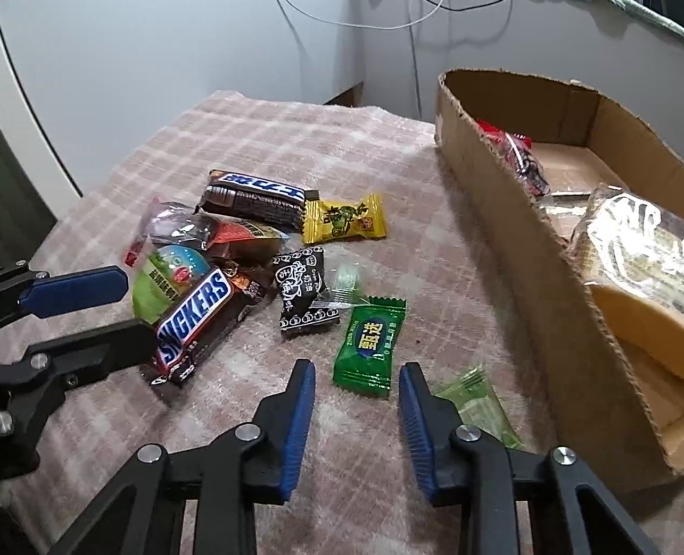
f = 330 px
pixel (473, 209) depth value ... 19 cm
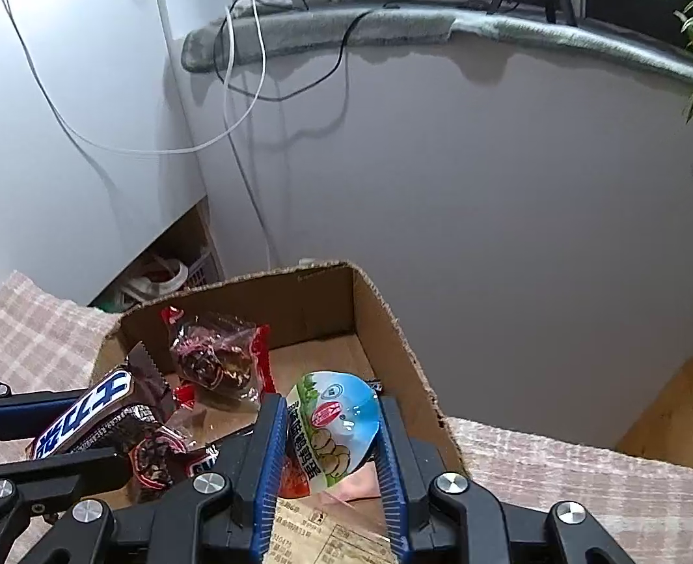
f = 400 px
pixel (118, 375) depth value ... 13 cm
